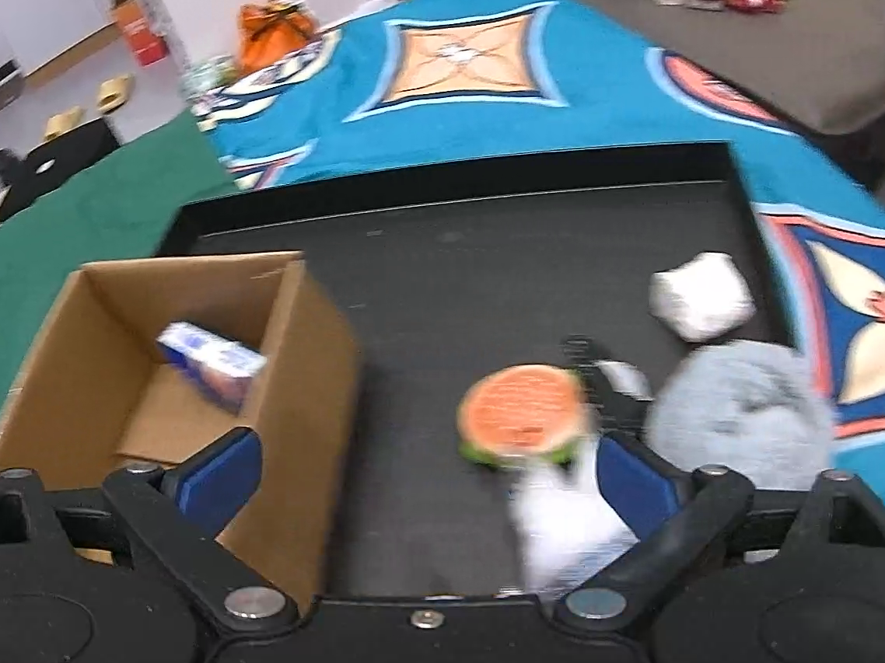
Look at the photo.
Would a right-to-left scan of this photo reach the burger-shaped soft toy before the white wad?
no
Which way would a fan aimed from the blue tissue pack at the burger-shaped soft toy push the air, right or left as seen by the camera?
right
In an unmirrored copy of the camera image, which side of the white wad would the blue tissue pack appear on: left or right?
left
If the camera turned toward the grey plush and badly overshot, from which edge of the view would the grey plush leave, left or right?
left
